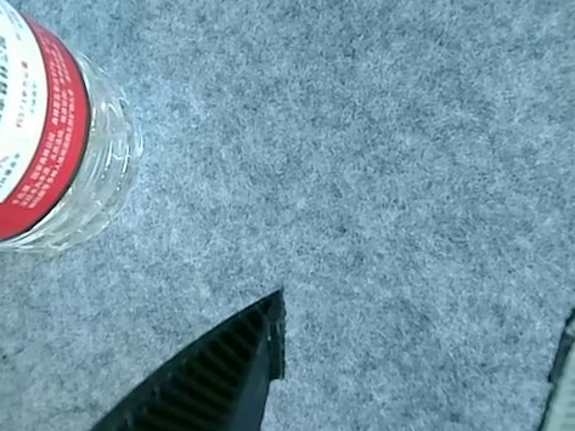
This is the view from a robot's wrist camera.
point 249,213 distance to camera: 168 mm
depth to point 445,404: 150 mm
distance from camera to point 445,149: 159 mm
